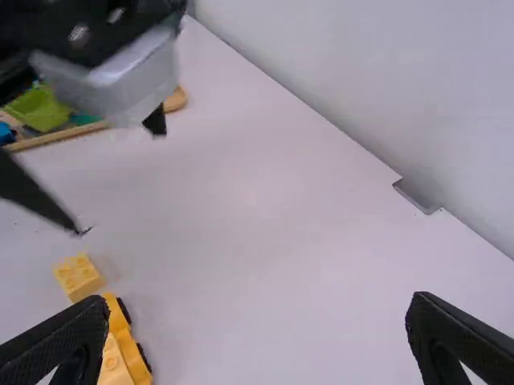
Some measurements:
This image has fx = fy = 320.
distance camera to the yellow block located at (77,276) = 30 centimeters
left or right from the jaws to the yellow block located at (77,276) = left
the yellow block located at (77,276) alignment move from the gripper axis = left 18 centimeters / down 13 centimeters
